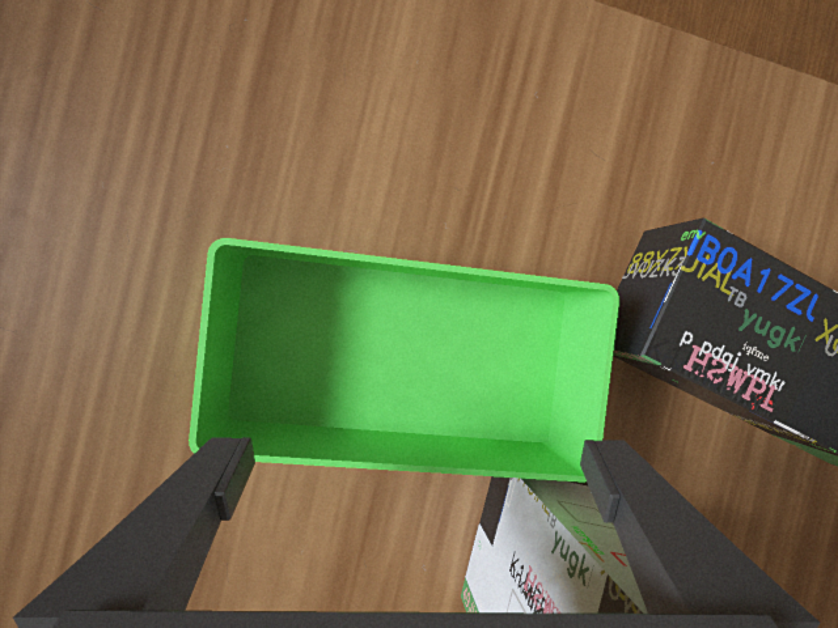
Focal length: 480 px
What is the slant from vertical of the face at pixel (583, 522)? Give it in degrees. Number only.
0

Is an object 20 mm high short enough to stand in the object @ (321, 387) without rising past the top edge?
yes

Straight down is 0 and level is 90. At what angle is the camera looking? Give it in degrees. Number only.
8

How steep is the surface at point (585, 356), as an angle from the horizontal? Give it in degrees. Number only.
90

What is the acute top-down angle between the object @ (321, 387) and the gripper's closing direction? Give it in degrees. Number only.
6

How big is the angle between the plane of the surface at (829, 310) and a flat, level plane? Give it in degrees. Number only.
0

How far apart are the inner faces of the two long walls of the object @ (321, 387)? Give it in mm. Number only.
65

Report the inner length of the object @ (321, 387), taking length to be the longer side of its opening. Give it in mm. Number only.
133

